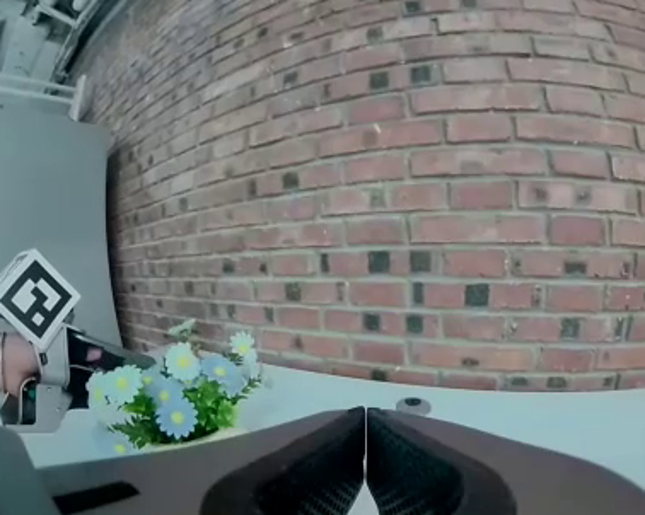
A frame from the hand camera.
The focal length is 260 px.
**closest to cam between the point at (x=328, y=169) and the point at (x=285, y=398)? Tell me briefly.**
Looks like the point at (x=285, y=398).

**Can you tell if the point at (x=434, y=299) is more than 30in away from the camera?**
No

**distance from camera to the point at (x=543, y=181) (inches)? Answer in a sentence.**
I'd estimate 13.1in.

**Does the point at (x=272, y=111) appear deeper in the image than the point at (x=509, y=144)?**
Yes

